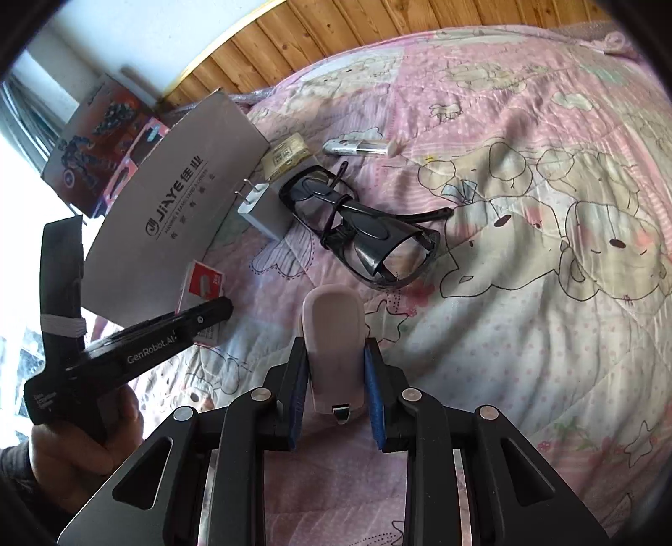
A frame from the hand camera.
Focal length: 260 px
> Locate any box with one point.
(177,218)
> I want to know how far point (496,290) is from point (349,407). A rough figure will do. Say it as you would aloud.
Nine centimetres.
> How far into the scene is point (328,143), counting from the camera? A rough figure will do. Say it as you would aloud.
Twenty-four centimetres.
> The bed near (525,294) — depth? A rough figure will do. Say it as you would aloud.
Ten centimetres.
